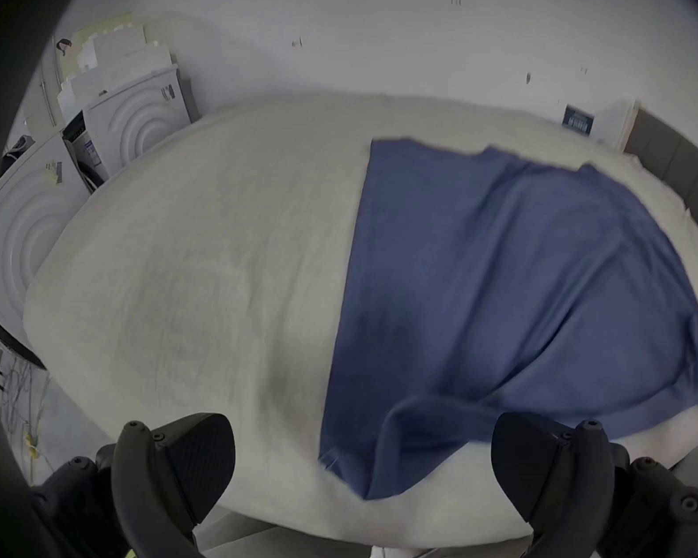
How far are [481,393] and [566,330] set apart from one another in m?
0.105

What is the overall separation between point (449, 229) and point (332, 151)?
0.813 ft

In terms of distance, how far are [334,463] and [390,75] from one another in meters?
1.202

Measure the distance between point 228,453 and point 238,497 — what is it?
0.097 meters

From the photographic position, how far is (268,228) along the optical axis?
10.54 inches

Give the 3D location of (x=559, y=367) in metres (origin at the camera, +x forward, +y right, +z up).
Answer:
(0.147, 0.172, -0.070)

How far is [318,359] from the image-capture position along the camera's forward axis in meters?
0.170

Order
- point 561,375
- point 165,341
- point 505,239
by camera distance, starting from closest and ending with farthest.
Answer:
point 561,375 → point 165,341 → point 505,239

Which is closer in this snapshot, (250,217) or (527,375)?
(527,375)

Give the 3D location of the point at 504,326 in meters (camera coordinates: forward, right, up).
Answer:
(0.175, 0.126, -0.037)

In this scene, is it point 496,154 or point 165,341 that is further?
point 496,154

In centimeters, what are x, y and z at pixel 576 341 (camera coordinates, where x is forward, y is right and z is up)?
(15.5, 20.1, -5.2)

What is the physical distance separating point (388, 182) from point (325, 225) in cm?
10.9

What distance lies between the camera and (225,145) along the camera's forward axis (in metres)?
0.481

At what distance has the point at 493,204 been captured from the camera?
0.272 meters

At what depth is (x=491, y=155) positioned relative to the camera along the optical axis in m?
0.340

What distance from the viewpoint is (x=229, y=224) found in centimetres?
28.1

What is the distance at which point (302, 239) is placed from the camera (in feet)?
0.822

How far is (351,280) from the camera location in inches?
8.28

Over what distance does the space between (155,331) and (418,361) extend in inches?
9.53

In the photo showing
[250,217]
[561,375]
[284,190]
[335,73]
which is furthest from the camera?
[335,73]

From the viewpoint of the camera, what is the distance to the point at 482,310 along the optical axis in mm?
186
